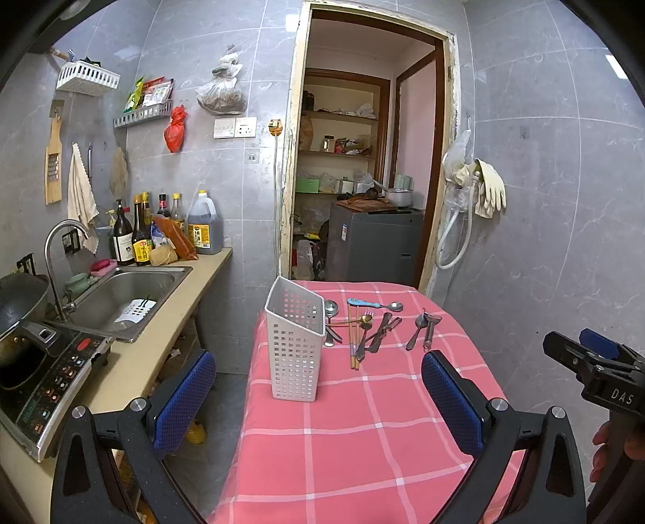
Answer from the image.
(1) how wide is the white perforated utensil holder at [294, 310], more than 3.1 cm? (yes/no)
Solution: Yes.
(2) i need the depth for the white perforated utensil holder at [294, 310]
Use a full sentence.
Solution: Along the camera's viewing axis, the white perforated utensil holder at [294, 310] is 41.8 cm out.
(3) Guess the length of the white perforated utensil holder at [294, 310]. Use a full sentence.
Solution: Tip to tip, the white perforated utensil holder at [294, 310] measures about 19.0 cm.
